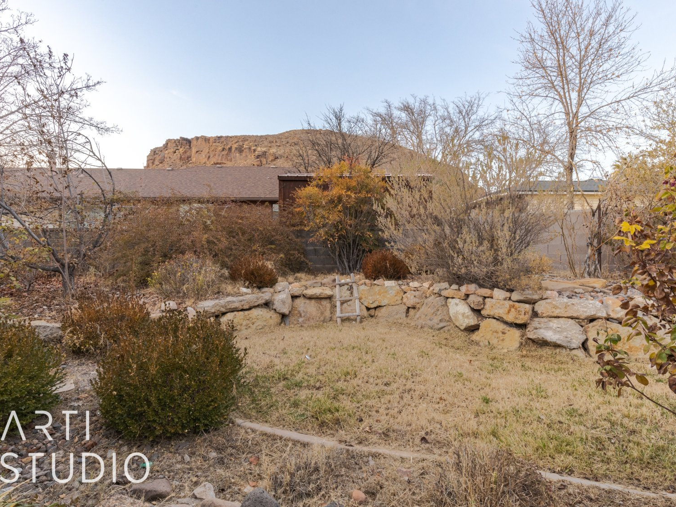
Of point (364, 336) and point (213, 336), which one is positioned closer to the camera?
point (213, 336)

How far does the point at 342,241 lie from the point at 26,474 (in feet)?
23.7

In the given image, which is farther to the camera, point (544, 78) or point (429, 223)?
point (544, 78)

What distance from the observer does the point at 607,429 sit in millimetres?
3092

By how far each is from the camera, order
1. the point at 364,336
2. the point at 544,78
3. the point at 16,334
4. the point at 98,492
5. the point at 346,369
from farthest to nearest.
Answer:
the point at 544,78 > the point at 364,336 > the point at 346,369 > the point at 16,334 > the point at 98,492

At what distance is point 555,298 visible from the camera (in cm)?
571

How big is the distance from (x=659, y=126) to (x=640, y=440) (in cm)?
653

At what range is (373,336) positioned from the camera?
6065mm

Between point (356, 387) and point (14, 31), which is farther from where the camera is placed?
point (14, 31)

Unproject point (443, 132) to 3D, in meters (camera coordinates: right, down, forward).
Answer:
(5.41, -6.14, 20.14)

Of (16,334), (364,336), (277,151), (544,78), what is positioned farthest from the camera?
(277,151)

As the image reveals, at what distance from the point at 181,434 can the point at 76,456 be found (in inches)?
25.5

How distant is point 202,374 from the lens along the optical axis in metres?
3.03

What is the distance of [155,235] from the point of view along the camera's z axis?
8.13m

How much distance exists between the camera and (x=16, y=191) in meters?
7.81

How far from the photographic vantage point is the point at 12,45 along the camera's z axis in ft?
22.4

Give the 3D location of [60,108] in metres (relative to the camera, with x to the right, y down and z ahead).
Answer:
(-4.62, -2.42, 6.79)

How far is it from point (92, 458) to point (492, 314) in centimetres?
510

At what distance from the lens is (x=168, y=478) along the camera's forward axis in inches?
99.4

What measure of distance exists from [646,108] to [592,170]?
1.64 meters

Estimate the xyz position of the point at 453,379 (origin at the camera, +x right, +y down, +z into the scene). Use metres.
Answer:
(1.25, 1.35, 4.24)

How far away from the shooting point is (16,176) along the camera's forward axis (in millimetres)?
8259

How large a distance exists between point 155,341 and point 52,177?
18.3 feet
